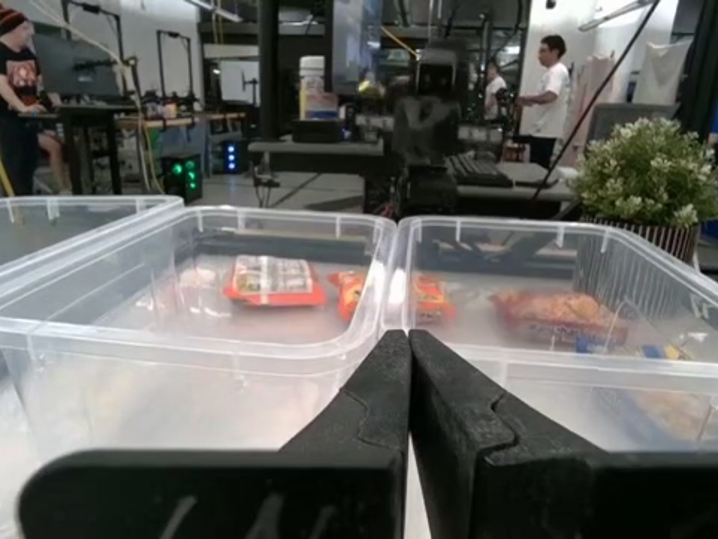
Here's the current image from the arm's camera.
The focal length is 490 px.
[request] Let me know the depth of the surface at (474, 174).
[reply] 1.145 m.
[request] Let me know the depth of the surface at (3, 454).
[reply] 0.303 m.
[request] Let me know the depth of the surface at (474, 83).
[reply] 0.620 m.
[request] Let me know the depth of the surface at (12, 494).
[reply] 0.283 m.
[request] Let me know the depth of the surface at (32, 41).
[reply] 3.635 m.
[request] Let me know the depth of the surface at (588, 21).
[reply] 4.731 m.
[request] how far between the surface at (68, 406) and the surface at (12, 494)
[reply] 0.116 m.
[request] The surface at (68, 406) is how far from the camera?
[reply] 0.222 m.
